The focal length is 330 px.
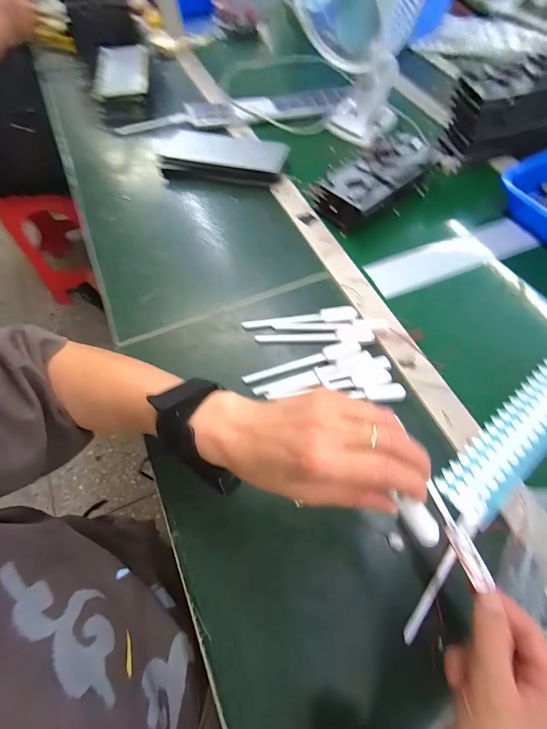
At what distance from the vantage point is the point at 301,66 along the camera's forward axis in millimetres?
837

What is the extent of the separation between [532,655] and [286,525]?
0.208 meters

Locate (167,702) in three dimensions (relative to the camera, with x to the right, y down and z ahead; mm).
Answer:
(-91, 304, 271)

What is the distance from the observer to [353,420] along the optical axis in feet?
0.662

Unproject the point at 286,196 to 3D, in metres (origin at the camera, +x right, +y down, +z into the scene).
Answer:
(0.032, -0.262, 0.584)

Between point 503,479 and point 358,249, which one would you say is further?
point 358,249

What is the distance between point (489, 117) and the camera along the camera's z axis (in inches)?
21.59

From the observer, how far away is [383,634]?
0.250m

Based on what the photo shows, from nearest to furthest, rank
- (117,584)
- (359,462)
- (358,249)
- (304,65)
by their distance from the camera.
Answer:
1. (359,462)
2. (117,584)
3. (358,249)
4. (304,65)

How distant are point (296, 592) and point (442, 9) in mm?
1368

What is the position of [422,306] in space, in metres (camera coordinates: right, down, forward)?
(0.206, -0.070, 0.438)

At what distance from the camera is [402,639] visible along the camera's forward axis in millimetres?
246

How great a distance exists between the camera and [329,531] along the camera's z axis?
0.306m

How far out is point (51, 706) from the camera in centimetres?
19.3

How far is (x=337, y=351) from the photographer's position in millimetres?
405

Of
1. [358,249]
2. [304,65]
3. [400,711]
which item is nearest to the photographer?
[400,711]

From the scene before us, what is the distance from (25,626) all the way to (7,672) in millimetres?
25

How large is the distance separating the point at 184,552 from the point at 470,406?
342mm

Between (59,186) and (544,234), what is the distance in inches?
51.45

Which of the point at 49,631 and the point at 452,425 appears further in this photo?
the point at 452,425

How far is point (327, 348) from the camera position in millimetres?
409

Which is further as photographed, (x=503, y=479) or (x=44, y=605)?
(x=503, y=479)

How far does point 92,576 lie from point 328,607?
0.206 m
